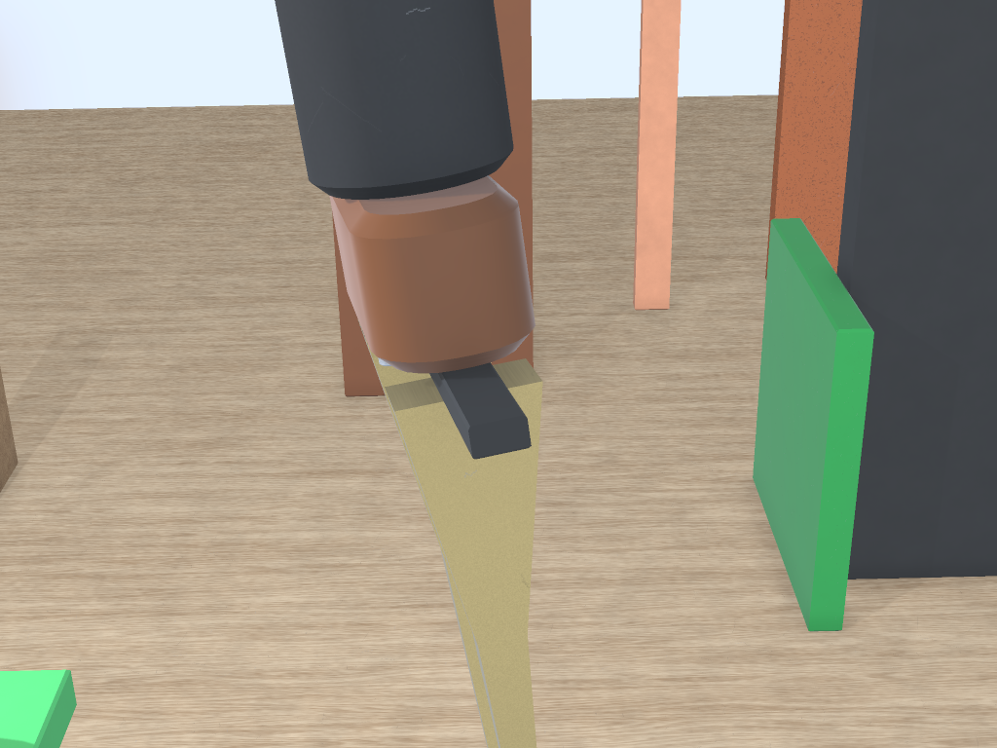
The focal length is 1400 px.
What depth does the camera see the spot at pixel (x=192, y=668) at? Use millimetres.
about 2081 mm
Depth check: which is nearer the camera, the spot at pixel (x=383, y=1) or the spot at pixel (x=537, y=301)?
the spot at pixel (x=383, y=1)
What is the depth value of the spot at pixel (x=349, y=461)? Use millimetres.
about 2651 mm
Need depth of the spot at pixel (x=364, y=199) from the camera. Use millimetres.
about 266 mm
